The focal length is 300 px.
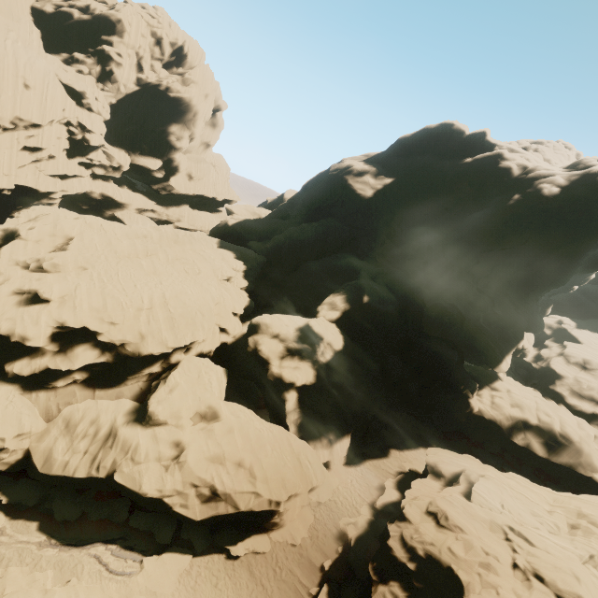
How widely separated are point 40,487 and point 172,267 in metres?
22.1

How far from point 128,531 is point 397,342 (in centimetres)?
2899

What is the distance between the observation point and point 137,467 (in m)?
20.3

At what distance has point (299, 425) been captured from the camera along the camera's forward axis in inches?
1017

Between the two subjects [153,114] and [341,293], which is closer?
[341,293]

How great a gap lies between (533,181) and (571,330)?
79.7 feet

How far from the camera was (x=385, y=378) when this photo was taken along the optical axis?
102ft

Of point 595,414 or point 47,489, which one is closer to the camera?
point 47,489

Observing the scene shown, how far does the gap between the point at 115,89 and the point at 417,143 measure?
60138 mm

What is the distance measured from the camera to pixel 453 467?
24812mm

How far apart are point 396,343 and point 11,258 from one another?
40.7 metres

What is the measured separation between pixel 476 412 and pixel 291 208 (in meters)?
44.5

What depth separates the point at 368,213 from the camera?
43062mm

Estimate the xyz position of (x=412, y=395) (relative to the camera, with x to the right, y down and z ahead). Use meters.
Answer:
(11.66, 9.94, 30.72)

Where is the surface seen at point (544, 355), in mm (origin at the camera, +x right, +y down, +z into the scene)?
(34479, 7947, 42031)

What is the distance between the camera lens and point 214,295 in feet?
103

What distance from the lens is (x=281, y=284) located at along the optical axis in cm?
4228

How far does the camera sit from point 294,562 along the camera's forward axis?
1989cm

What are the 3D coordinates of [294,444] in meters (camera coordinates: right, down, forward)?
(-0.34, 11.63, 23.94)

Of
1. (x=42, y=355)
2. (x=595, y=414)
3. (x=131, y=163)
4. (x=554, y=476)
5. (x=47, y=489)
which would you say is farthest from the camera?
(x=131, y=163)

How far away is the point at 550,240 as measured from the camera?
32.9 m

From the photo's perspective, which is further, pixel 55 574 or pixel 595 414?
pixel 595 414

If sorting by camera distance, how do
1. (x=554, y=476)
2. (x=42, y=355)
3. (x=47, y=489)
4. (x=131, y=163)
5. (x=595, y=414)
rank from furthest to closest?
1. (x=131, y=163)
2. (x=595, y=414)
3. (x=554, y=476)
4. (x=42, y=355)
5. (x=47, y=489)
